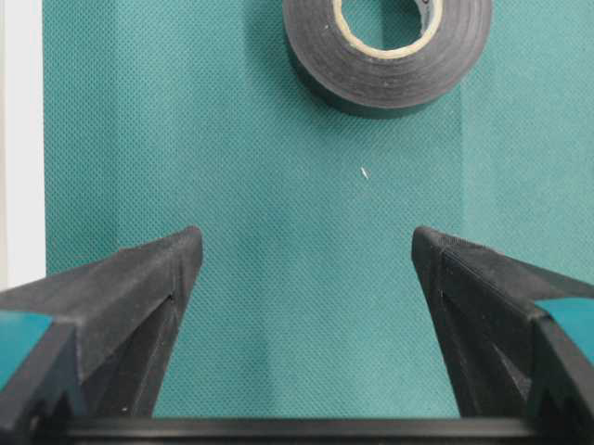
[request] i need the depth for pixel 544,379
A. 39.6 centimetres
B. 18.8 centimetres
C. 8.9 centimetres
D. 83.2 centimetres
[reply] C
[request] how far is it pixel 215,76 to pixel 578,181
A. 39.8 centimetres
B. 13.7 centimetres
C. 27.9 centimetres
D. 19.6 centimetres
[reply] B
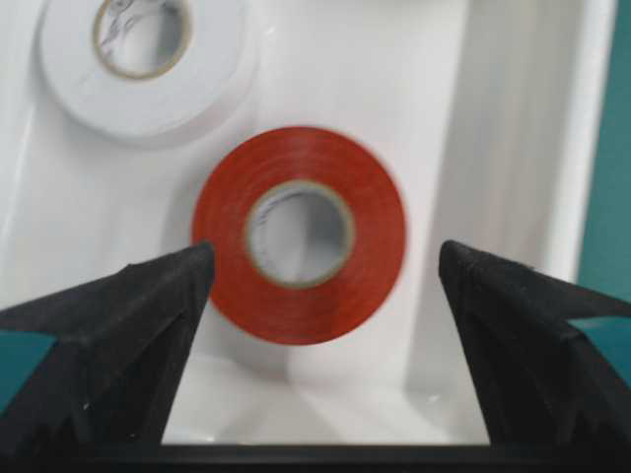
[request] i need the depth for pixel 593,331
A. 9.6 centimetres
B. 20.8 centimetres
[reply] A
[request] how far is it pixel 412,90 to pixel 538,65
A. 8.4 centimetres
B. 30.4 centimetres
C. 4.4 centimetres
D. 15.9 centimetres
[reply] C
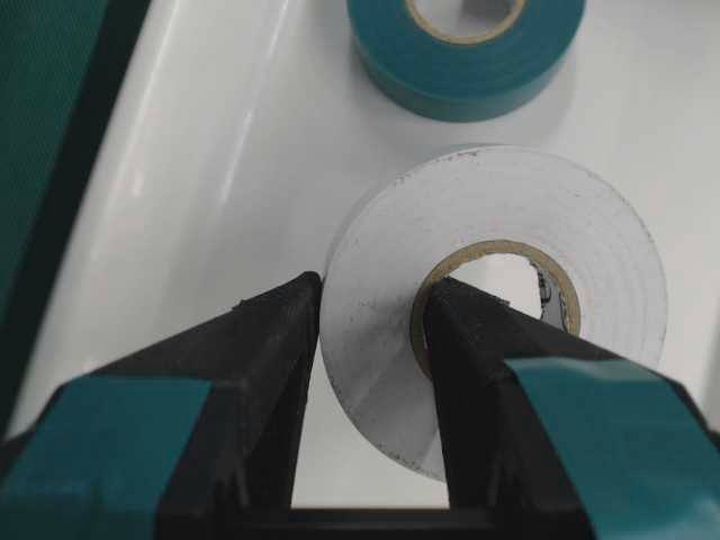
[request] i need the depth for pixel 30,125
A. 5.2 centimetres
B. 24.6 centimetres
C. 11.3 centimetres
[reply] B
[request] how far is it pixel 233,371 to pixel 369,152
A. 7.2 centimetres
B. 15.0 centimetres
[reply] B
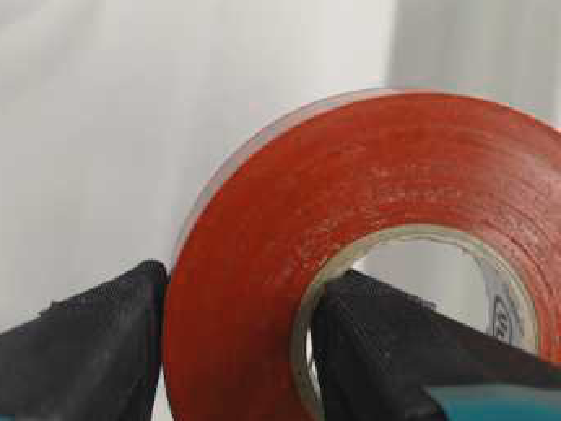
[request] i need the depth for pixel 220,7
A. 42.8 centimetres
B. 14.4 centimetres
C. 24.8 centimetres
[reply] C
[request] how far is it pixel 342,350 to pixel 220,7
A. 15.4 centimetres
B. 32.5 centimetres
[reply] A
